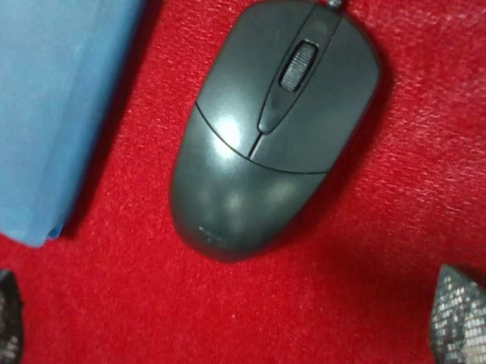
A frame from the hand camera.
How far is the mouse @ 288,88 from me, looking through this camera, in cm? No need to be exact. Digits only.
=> 19
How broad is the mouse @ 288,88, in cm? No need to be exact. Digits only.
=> 5
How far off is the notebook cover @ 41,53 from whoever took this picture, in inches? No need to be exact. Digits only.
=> 9
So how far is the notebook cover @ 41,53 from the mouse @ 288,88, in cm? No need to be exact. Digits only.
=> 10
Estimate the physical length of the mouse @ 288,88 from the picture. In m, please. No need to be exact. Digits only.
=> 0.10
